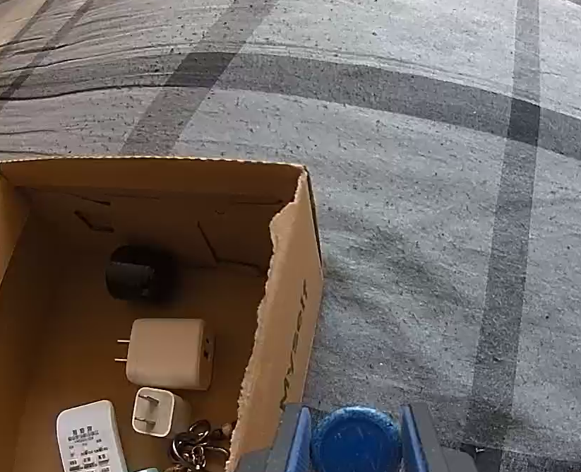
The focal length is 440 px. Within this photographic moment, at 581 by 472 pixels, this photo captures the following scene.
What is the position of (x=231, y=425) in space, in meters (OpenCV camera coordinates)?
(-0.037, 0.110, 0.240)

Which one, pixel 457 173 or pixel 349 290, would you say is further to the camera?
pixel 457 173

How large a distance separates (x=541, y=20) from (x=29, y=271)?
0.558 metres

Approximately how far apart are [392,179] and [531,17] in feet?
1.008

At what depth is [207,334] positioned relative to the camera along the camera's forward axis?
0.855 ft

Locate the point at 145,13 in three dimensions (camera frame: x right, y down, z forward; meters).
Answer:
(-0.194, -0.291, 0.491)

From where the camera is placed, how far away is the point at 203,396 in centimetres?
25.6

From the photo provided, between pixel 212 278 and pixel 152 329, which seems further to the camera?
pixel 212 278

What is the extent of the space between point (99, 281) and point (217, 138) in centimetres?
14.8

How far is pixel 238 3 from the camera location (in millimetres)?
460

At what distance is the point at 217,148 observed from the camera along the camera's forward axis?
351mm

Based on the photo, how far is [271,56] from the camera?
0.400m

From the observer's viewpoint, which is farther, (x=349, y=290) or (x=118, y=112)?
(x=118, y=112)

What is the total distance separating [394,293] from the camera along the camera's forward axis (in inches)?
10.70

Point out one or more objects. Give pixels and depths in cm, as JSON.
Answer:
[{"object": "blue key fob", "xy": [358, 454], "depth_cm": 10.6}, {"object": "bed", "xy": [506, 168], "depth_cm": 30.8}, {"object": "black cylinder", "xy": [140, 273], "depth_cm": 27.1}, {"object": "white remote control", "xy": [93, 461], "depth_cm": 22.1}]

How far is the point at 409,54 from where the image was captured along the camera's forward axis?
0.381m

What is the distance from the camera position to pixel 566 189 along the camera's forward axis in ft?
0.960

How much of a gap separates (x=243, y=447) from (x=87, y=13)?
0.633 meters
